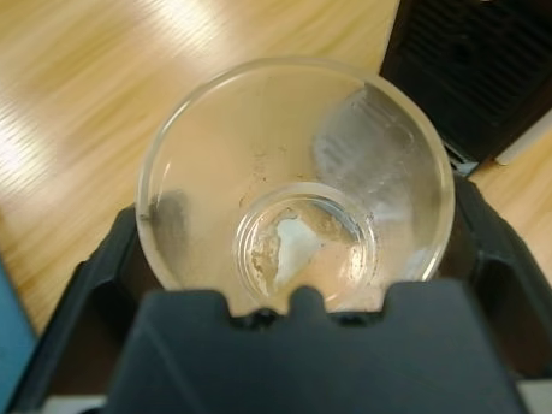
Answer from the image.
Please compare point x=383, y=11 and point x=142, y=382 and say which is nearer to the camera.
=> point x=142, y=382
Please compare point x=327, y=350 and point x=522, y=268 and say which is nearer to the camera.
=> point x=327, y=350
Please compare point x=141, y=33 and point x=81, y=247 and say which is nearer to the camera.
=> point x=81, y=247
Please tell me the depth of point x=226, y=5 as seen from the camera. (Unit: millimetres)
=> 287 mm
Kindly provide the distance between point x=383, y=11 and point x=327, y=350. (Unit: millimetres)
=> 295 mm
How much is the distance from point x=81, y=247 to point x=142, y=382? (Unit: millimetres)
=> 216 mm
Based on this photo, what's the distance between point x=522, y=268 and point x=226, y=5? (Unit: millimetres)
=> 290 mm
